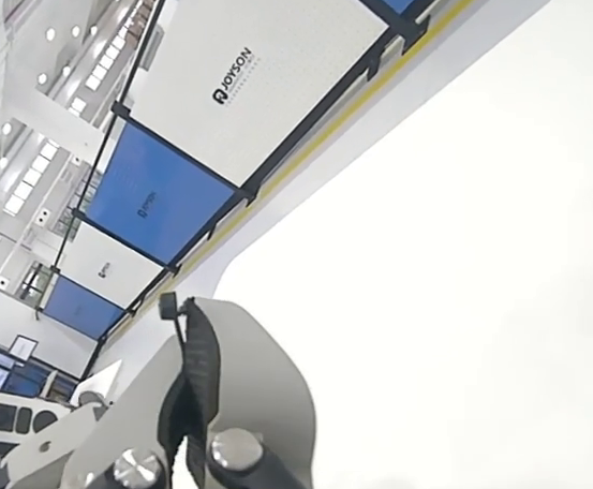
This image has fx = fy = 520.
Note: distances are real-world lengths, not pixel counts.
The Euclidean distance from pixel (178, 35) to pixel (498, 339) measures 100 inches.
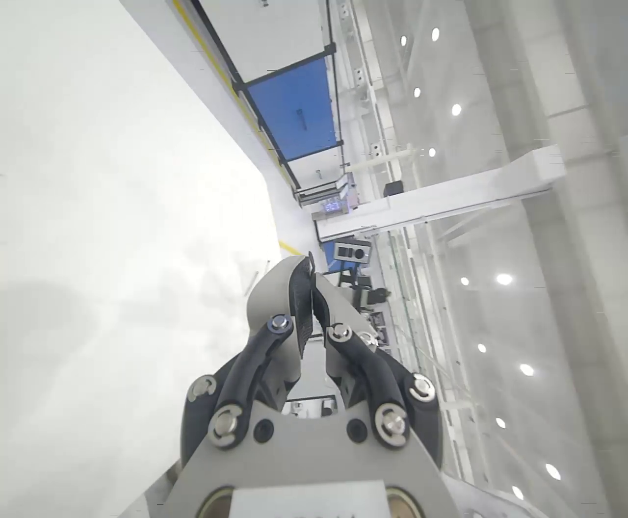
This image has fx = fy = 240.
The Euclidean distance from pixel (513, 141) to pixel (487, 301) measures 97 inches.
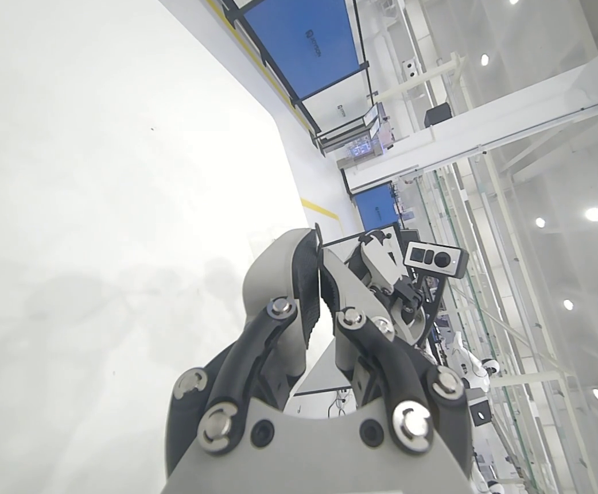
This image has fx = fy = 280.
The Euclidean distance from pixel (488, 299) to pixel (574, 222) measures 80 inches.
